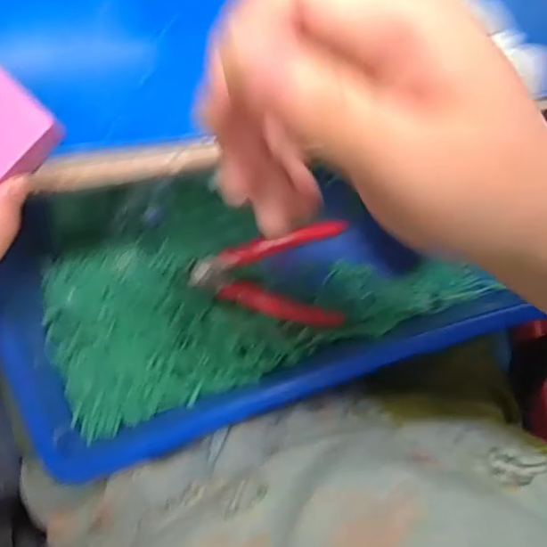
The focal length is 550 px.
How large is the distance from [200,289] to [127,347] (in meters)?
0.066

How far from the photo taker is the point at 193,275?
392 mm

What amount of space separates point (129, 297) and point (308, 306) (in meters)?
0.129

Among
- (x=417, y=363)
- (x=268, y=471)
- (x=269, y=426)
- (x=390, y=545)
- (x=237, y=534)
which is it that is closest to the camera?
(x=390, y=545)

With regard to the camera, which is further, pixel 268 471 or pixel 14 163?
pixel 268 471

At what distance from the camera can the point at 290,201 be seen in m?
0.173

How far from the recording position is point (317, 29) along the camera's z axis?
0.133 m

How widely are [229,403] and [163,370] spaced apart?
0.052 m

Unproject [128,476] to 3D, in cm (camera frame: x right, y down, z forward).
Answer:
(-10.3, 14.5, 39.0)

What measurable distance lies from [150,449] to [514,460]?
0.791 ft

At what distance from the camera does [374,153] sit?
131 millimetres

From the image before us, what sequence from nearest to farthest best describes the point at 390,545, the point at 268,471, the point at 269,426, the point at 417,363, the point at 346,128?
the point at 346,128 < the point at 390,545 < the point at 268,471 < the point at 269,426 < the point at 417,363

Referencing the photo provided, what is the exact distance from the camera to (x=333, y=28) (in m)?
0.133

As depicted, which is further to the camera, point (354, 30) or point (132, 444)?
point (132, 444)

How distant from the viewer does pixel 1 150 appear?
0.239m

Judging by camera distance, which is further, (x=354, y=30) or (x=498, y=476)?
(x=498, y=476)

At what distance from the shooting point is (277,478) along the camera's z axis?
0.292 metres

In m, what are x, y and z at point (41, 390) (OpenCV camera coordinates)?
(-0.153, 0.077, 0.360)

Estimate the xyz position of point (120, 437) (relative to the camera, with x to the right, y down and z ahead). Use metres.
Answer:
(-0.109, 0.117, 0.389)

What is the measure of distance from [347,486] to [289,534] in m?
0.036

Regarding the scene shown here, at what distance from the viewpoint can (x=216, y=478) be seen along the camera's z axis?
33.3cm

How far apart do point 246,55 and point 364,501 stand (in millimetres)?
212

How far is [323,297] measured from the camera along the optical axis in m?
0.404
